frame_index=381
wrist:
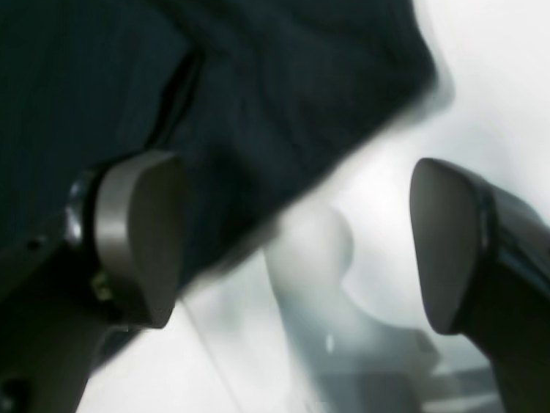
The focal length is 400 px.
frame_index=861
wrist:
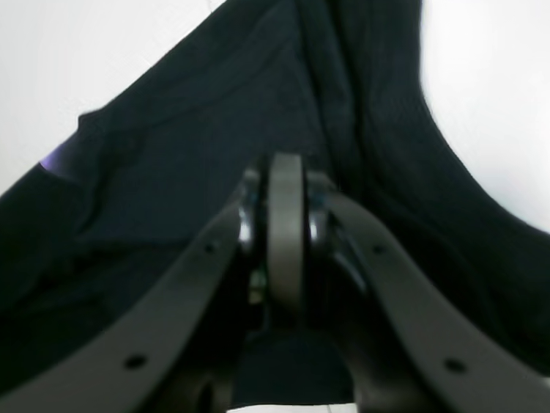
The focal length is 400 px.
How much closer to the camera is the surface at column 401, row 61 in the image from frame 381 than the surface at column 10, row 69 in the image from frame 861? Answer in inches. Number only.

9.1

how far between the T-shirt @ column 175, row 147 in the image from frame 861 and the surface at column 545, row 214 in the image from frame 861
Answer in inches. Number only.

7.7

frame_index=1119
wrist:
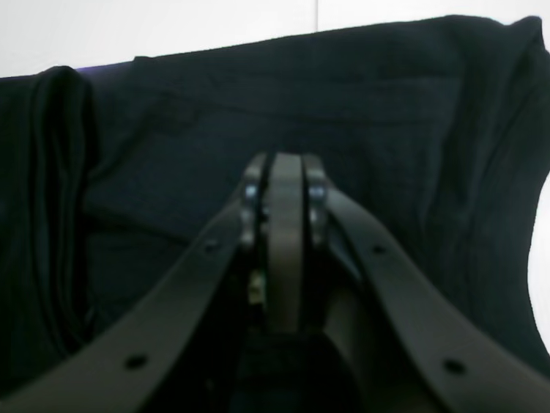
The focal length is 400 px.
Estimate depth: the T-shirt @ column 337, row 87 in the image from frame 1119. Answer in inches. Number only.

8.3

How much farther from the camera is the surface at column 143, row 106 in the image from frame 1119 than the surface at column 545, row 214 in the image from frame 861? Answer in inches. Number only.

2.2

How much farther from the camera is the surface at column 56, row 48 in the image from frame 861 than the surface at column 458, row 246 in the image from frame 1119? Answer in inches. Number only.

5.6

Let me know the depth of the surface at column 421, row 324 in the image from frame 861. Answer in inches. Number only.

2.5

